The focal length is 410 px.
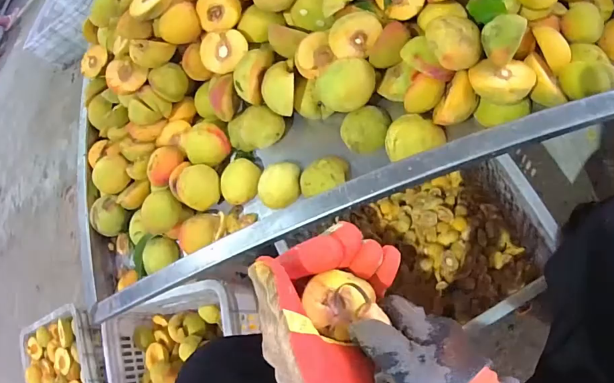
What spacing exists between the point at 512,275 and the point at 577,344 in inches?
14.89

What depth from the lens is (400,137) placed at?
429 millimetres

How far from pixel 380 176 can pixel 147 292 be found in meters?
0.33

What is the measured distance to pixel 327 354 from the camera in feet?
0.93

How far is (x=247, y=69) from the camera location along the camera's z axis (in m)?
0.48

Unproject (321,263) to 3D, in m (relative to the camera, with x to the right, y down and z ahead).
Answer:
(0.010, 0.054, 0.309)

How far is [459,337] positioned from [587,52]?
353 millimetres

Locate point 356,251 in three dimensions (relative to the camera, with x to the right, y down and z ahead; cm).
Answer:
(3.8, 4.5, 31.1)

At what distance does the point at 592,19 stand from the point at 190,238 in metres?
0.56

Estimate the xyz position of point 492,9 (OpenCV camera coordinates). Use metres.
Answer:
(0.173, -0.194, 0.358)

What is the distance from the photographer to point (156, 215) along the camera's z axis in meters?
0.52

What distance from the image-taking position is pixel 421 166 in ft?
1.27

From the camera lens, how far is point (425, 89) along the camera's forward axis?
1.384 ft

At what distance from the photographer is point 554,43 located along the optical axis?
1.202ft

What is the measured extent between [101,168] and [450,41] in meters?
0.51

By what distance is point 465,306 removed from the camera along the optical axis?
0.65 metres

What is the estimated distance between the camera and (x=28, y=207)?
1.50 meters
